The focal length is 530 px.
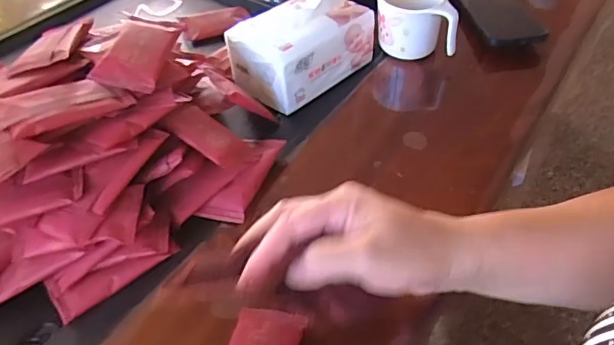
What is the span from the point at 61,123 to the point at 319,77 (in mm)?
246

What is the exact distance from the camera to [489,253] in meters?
0.326

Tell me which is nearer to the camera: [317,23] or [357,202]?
[357,202]

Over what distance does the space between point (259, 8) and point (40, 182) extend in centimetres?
38.6

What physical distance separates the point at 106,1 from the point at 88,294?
0.452 metres

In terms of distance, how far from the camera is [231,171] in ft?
1.529

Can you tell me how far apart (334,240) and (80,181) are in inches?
8.39

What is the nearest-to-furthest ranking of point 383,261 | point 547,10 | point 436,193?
1. point 383,261
2. point 436,193
3. point 547,10

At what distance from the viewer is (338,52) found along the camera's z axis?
558 millimetres

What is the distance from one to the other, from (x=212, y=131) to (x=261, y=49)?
0.102 meters

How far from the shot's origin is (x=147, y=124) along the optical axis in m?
0.441

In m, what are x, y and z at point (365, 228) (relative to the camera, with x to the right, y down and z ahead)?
(0.036, 0.033, 0.318)

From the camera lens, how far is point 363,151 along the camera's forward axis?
1.649ft

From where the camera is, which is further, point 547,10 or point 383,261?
point 547,10

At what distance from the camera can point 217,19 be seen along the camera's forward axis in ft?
2.201

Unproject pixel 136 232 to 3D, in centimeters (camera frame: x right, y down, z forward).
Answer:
(-12.6, 4.5, 42.3)

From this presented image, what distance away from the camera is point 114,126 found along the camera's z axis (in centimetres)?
43.3

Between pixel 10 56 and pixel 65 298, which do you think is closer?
pixel 65 298

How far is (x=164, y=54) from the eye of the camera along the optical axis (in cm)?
46.6

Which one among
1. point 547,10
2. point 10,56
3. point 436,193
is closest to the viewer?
point 436,193

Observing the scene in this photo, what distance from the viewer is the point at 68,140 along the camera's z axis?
429 mm

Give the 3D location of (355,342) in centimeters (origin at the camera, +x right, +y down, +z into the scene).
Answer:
(3.5, 11.7, 37.0)

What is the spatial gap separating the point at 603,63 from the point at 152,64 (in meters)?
1.852
